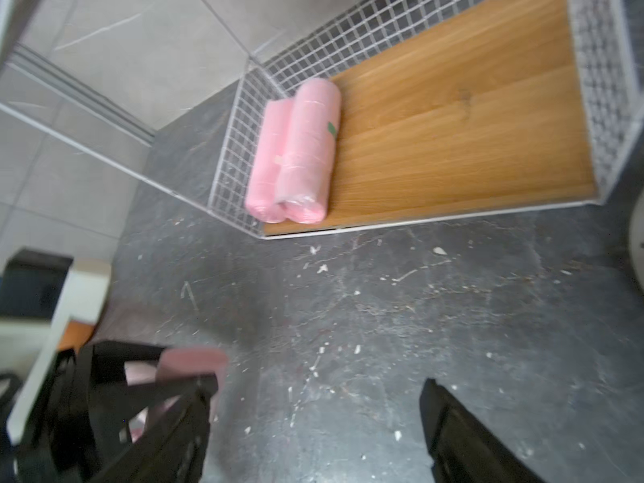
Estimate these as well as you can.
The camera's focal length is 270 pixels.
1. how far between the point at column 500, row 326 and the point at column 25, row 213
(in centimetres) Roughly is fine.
87 centimetres
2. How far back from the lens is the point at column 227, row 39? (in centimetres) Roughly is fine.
47 centimetres
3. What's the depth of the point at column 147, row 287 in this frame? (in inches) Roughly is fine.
19 inches
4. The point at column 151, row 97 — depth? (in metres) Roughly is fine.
0.64 metres
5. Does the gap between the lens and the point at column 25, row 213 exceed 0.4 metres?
Yes
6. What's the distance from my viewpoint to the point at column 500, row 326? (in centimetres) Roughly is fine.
18 centimetres
